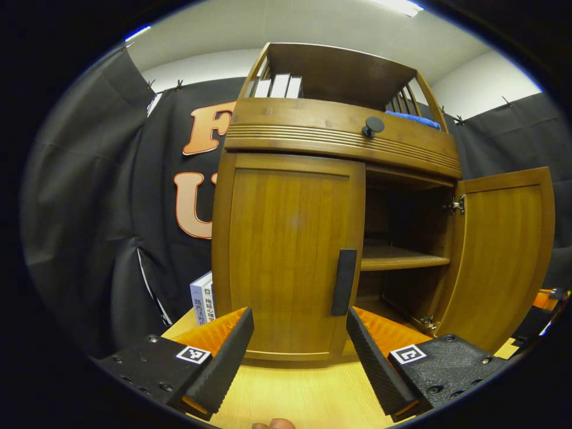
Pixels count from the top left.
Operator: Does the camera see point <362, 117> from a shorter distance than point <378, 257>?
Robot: Yes.
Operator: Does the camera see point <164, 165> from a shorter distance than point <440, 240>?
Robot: No.
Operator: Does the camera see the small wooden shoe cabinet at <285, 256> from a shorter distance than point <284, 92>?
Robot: Yes.
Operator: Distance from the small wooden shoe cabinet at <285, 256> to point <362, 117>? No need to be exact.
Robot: 352mm.
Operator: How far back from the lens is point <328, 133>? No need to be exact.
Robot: 325mm.
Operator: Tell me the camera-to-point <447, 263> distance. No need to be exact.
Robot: 324mm.
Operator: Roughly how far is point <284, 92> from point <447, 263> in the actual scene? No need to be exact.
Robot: 643mm.
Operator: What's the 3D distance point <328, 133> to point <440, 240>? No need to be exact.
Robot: 410mm.
